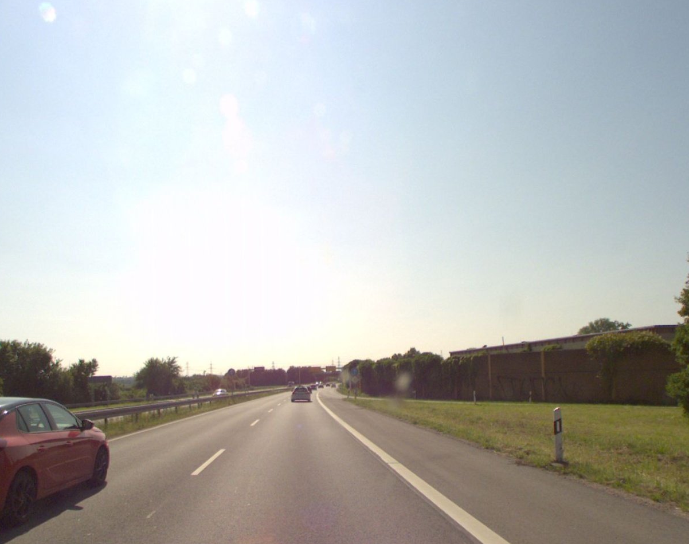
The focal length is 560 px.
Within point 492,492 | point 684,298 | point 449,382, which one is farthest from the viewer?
point 449,382

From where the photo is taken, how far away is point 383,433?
17.0 metres

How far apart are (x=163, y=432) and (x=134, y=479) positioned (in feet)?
30.6

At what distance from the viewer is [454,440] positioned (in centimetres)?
1455

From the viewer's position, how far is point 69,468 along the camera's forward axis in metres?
6.84

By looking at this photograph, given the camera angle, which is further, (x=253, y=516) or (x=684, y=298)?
(x=684, y=298)

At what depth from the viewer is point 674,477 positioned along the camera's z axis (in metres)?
9.43

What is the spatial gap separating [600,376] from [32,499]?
1891 inches

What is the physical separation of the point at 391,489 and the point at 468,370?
172 feet

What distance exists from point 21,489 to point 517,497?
6135mm

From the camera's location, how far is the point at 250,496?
23.5ft

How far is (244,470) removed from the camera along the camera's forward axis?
9403 millimetres

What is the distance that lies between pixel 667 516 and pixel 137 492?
6.68 meters

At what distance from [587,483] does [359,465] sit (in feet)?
12.7

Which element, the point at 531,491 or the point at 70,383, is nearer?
the point at 531,491

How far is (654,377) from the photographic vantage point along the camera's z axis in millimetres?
43996

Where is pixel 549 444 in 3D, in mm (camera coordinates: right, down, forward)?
(5392, 4534, 14816)

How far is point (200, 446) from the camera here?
43.5 ft

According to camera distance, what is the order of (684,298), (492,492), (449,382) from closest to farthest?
(492,492), (684,298), (449,382)

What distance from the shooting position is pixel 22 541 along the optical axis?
483cm

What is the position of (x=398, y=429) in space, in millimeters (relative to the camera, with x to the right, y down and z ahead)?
(1735, 5227, 18392)

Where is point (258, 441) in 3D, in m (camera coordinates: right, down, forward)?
(-2.38, 4.52, 14.46)
